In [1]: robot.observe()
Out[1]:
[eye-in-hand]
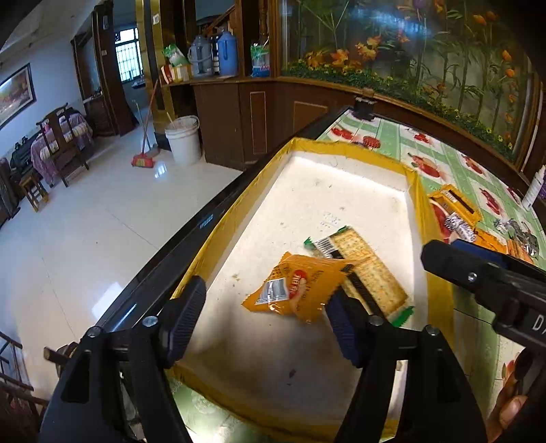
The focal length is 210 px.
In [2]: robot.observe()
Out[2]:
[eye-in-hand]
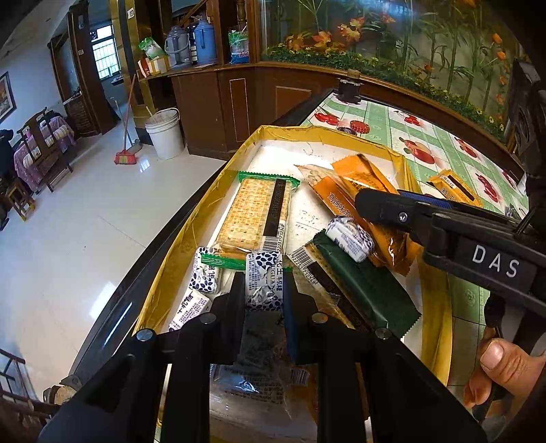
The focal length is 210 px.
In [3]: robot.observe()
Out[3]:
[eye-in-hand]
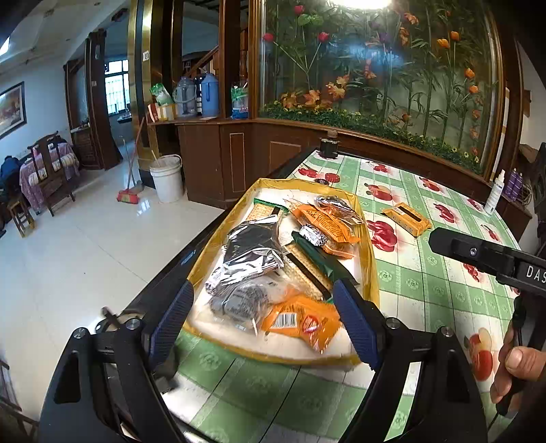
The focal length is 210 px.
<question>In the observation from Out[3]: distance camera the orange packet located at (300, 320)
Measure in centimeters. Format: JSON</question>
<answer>{"estimate_cm": 18.3}</answer>
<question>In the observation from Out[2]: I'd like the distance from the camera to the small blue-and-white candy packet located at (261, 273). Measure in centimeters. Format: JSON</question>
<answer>{"estimate_cm": 11.5}</answer>
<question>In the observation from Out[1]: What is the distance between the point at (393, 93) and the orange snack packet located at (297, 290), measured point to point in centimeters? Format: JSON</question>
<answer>{"estimate_cm": 133.5}</answer>
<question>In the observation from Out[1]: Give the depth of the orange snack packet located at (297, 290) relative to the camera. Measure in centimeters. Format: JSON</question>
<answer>{"estimate_cm": 12.0}</answer>
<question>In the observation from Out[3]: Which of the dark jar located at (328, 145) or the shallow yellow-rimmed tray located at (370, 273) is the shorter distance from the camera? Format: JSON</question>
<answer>{"estimate": "shallow yellow-rimmed tray"}</answer>
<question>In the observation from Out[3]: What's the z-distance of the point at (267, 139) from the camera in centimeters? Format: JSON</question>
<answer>{"estimate_cm": 141.6}</answer>
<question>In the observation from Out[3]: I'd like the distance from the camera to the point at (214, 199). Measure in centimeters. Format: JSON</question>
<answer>{"estimate_cm": 171.9}</answer>
